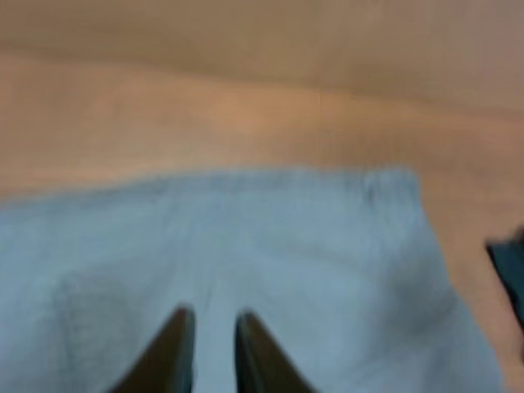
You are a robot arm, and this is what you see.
### Please report the distance between the fingertips and the grey cloth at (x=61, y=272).
0.270m

